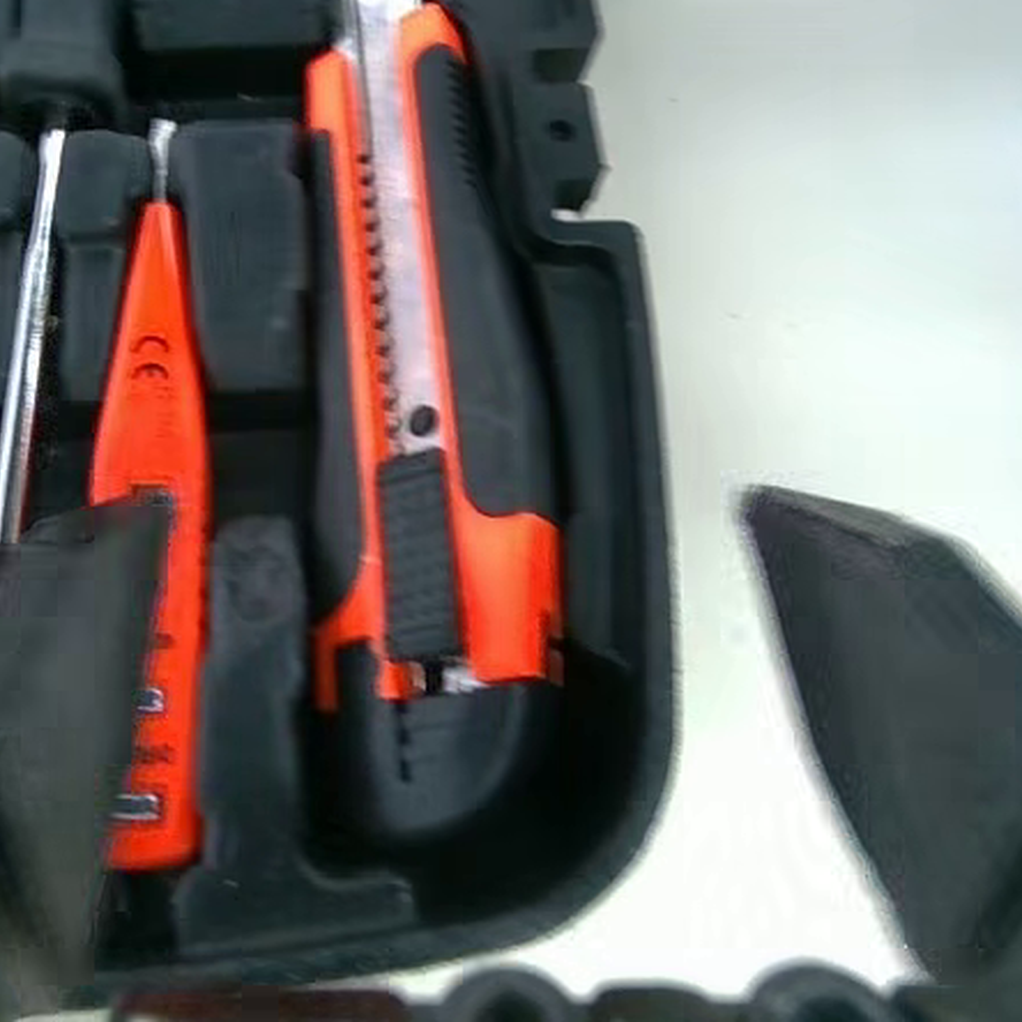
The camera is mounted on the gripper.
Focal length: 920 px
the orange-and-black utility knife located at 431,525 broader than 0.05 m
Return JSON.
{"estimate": false}
